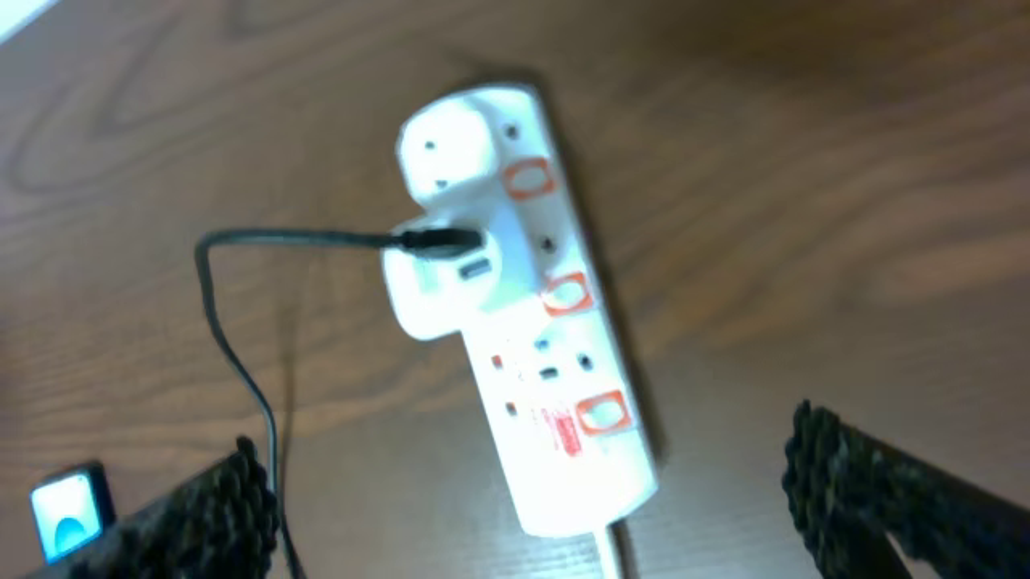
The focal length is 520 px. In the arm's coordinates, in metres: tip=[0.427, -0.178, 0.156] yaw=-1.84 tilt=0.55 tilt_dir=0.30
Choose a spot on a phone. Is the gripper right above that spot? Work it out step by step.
Phone: at (73, 507)
Going straight down, the gripper lands at: (610, 376)
Error right in the picture ≈ -0.387 m
Error up in the picture ≈ -0.120 m
Picture right, in the arm's axes = (cos(yaw), sin(yaw)) = (cos(-1.84), sin(-1.84)) = (-0.266, -0.964)
Picture up, in the arm's axes = (-sin(yaw), cos(yaw)) = (0.964, -0.266)
Move = error right × picture right + error up × picture up = -0.387 × (-0.266, -0.964) + (-0.120) × (0.964, -0.266) = (-0.013, 0.405) m
Target = tip + move = (0.427, -0.178) + (-0.013, 0.405) = (0.414, 0.227) m
Distance to move = √((-0.013)² + 0.405²) = 0.405 m
Lined up (within 0.02 m)? 0.405 ≥ 0.02, so no
